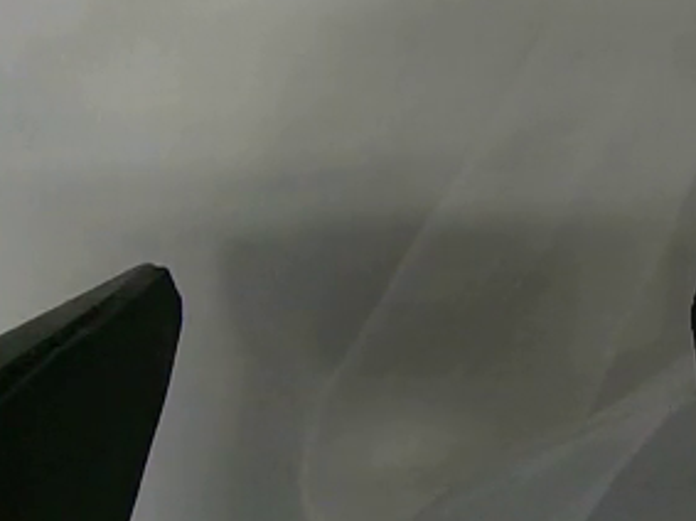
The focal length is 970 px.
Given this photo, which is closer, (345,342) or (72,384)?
(72,384)

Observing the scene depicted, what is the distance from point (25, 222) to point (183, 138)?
32 millimetres

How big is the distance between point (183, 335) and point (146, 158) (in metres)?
0.03

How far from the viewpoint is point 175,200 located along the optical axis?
169 mm

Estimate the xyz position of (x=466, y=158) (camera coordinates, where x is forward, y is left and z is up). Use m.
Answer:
(0.160, -0.020, 0.017)

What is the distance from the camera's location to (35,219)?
17.4 centimetres

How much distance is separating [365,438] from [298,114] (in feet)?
0.21

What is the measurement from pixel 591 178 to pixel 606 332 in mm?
29

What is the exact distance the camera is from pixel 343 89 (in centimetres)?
15.8

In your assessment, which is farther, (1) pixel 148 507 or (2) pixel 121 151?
(1) pixel 148 507

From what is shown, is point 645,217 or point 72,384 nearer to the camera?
point 72,384

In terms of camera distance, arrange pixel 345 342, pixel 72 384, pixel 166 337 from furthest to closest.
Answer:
pixel 345 342 > pixel 166 337 > pixel 72 384

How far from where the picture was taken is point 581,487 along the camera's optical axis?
0.598 feet

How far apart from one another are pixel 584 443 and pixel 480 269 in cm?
4.0

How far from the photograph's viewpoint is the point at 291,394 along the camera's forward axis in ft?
0.60

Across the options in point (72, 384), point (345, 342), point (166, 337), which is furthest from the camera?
point (345, 342)

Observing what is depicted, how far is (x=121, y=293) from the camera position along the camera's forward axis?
13.5 cm

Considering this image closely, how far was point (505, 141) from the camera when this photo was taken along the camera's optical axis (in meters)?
0.16

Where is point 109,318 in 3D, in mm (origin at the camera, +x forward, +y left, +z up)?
(128, 30, -7)

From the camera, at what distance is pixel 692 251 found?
0.529 feet

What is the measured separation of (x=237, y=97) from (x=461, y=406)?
0.07 m

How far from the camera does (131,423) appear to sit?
13.7 cm

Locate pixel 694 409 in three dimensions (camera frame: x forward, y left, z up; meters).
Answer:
(0.173, -0.064, -0.027)
